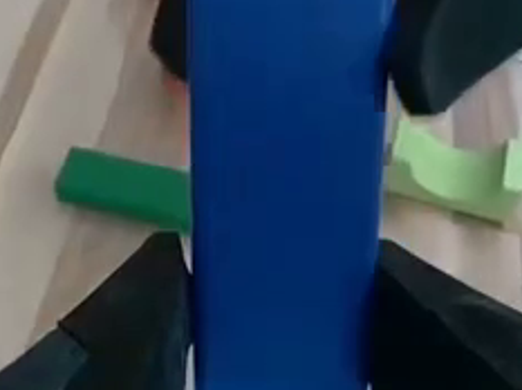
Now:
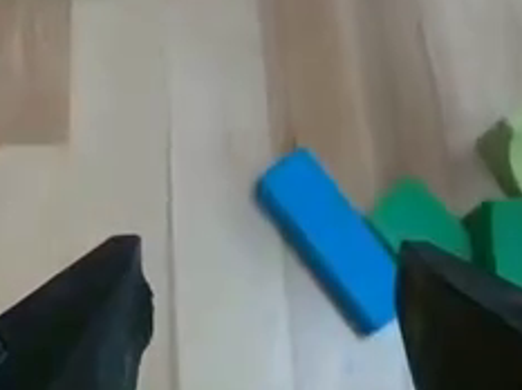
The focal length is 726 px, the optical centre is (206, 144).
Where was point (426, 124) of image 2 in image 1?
out of view
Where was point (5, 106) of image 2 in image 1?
hidden
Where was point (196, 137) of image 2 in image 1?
out of view
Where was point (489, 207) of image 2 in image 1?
out of view
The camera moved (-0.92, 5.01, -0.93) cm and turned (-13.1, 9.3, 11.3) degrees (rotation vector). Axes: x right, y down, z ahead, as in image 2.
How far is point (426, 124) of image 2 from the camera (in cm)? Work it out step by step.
Match in image 1: out of view, so can't triangulate
Estimated depth ~ 32.3 cm
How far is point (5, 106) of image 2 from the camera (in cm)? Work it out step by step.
Match in image 1: hidden, so can't triangulate
Estimated depth ~ 31.6 cm
